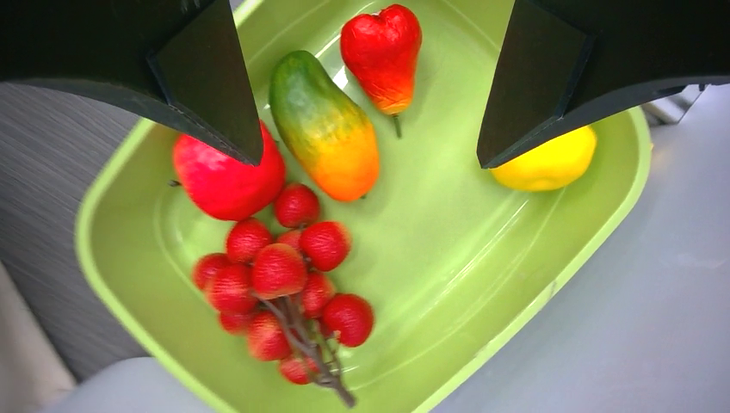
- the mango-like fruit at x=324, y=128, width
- 0.059 meters
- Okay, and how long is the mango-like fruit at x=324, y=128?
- 0.110 meters
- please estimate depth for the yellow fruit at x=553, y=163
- 0.264 meters
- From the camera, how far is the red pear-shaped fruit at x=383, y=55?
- 0.259 meters
